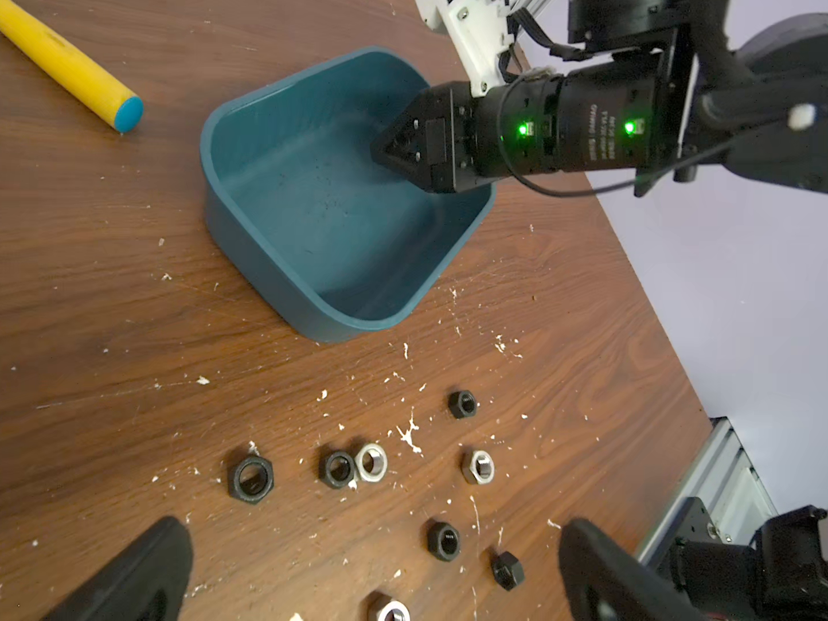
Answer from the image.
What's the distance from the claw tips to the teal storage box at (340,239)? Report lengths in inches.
9.9

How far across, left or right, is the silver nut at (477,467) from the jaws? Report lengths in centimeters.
right: 8.9

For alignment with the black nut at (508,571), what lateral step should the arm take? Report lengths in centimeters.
right: 10.1

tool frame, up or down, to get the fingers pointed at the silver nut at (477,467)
down

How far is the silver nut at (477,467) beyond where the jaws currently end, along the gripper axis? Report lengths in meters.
0.167

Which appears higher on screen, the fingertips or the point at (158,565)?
the fingertips

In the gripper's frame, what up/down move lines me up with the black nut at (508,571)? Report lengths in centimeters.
down: 19.9

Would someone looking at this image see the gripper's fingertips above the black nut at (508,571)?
yes

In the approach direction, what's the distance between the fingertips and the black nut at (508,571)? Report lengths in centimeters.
10.8

